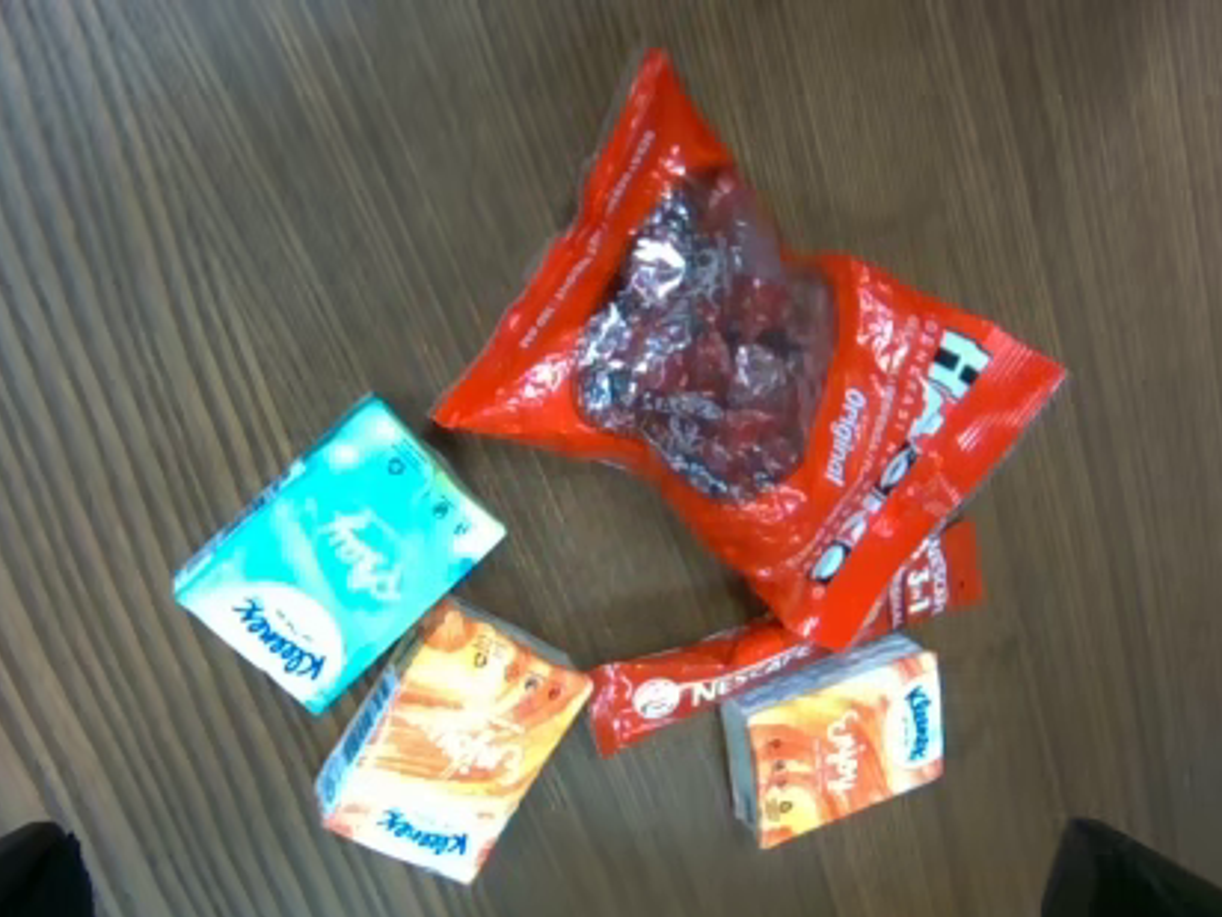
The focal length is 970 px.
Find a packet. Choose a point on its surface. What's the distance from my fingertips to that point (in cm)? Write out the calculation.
Where the fingertips would meet: pixel (559, 877), depth ≈ 9.5 cm
Packet: pixel (479, 695), depth ≈ 27.5 cm
Ahead = object depth - fingertip depth = 27.5 - 9.5 = 18.0 cm
Right of the fingertips ≈ -2.5 cm
Down from the fingertips ≈ 1.2 cm
Straight-line distance = √(ahead² + right² + down²) = √(18.0² + (-2.5)² + 1.2²) = 18.2 cm
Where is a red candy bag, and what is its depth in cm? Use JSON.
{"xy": [716, 360], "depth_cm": 26.4}
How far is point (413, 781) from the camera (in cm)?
27.5
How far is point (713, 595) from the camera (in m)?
0.324
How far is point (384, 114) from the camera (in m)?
0.256
